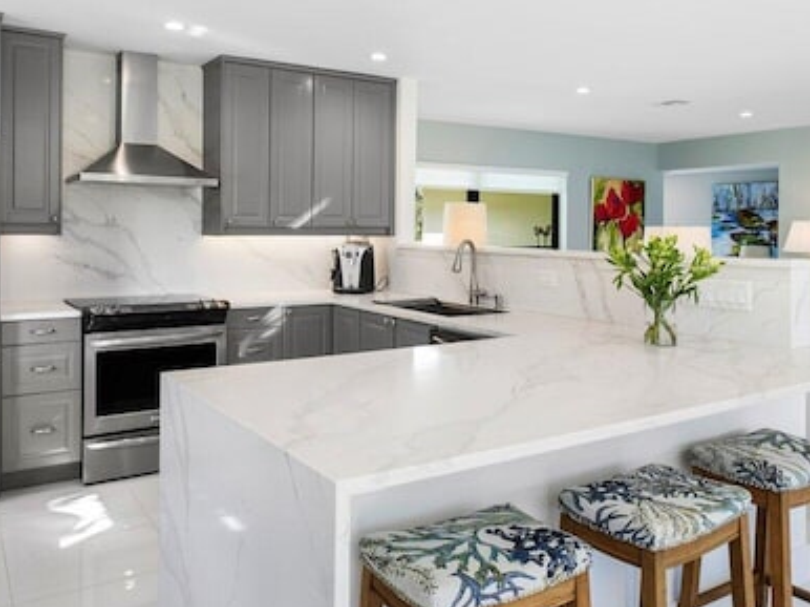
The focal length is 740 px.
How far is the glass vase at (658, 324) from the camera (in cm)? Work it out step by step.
Edges: (660, 302), (660, 346)
Actual size ≈ 16.4 cm
Size in the image = 346 − 302 = 44 px
Depth = focal length × actual size ÷ size in the image = 740 × 16.4 ÷ 44 = 275.8 cm
